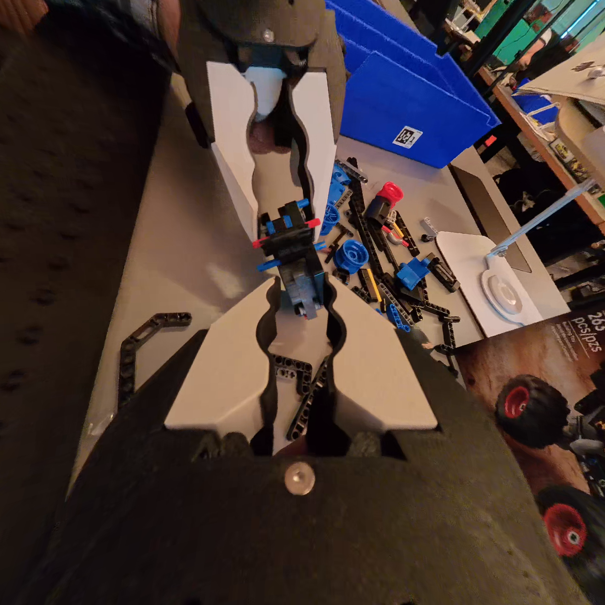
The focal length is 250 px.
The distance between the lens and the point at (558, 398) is 20 cm.
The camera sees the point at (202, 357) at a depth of 8 cm.
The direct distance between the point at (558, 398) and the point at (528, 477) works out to 7 cm.
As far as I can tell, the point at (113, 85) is 22 cm from the camera.
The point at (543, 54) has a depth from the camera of 223 cm.
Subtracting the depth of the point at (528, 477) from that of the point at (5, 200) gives -6 cm.
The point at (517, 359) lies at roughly 23 cm from the camera.
